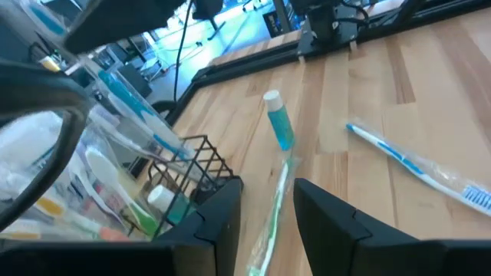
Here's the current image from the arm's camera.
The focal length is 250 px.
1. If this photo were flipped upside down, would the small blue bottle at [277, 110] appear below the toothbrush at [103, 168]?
yes
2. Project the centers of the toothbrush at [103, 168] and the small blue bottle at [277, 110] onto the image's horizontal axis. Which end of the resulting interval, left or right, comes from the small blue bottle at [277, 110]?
right
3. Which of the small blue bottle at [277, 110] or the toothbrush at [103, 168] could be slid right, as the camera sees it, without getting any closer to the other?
the small blue bottle
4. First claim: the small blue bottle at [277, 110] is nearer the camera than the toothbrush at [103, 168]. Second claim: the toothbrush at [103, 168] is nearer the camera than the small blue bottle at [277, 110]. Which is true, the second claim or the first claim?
the second claim
